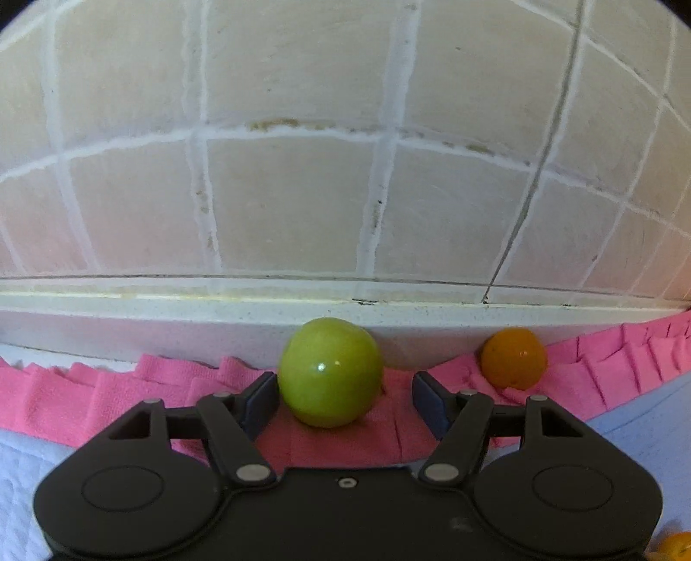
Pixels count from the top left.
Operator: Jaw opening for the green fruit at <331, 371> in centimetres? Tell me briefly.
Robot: About 4.5 cm, judging by the image.
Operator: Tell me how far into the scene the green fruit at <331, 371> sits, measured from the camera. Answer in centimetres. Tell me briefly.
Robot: About 12.4 cm.
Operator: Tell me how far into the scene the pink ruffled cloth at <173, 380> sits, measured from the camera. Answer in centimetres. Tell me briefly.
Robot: 13.6 cm, roughly.
